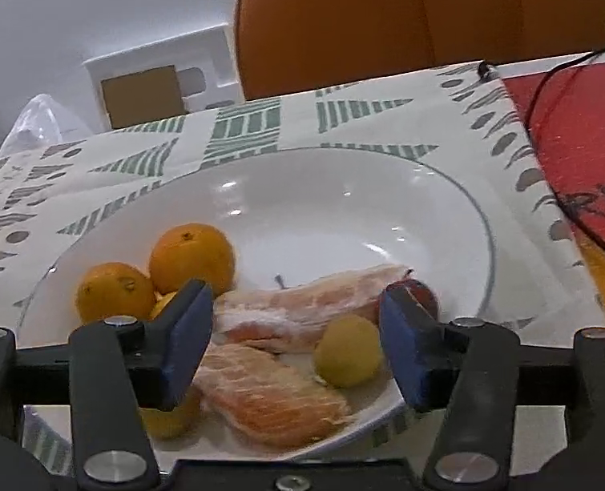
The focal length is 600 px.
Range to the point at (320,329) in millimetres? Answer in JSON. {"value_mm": 239}
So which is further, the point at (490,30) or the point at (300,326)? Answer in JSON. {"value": "point at (490,30)"}
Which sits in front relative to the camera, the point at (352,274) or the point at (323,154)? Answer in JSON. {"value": "point at (352,274)"}
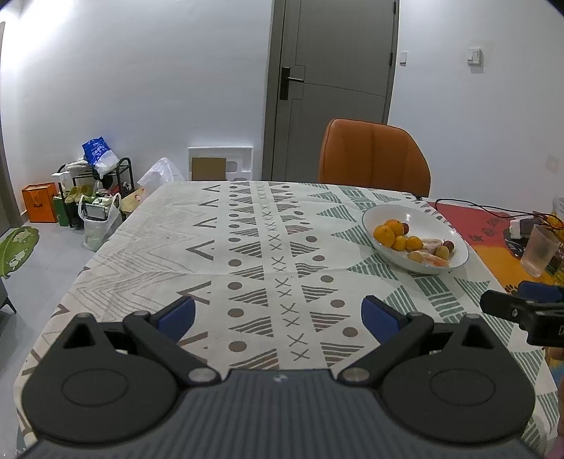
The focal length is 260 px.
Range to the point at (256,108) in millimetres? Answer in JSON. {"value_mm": 1632}
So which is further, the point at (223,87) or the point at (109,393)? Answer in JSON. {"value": "point at (223,87)"}
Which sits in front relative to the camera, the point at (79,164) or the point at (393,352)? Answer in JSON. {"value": "point at (393,352)"}
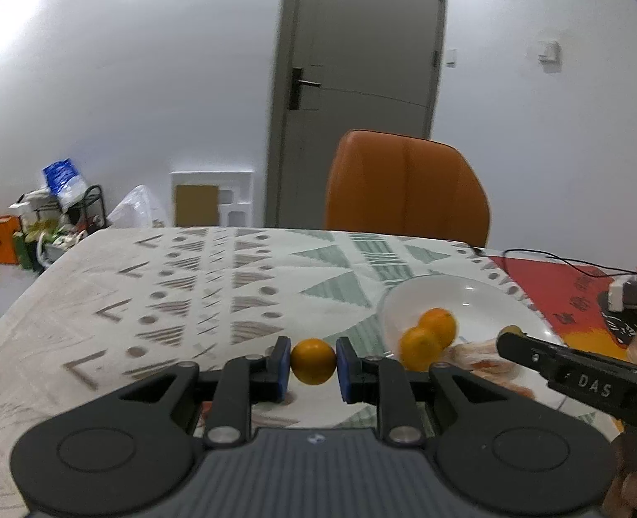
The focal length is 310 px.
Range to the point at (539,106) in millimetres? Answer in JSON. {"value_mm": 799}
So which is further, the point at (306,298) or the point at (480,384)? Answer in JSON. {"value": "point at (306,298)"}
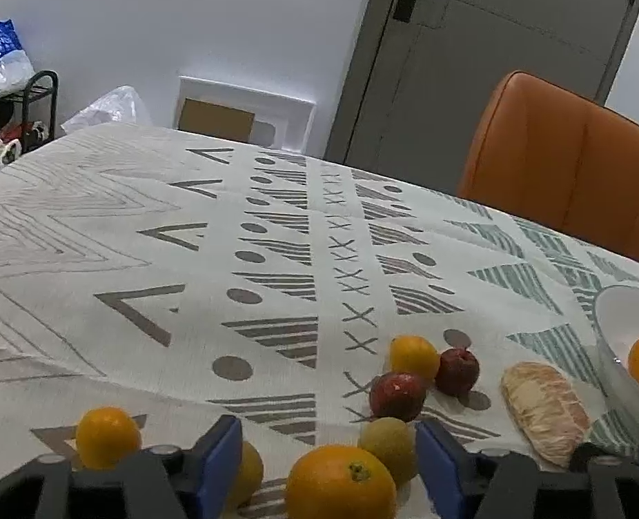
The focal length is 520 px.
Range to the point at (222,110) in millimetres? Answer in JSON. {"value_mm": 1641}
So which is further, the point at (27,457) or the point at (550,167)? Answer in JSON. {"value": "point at (550,167)"}
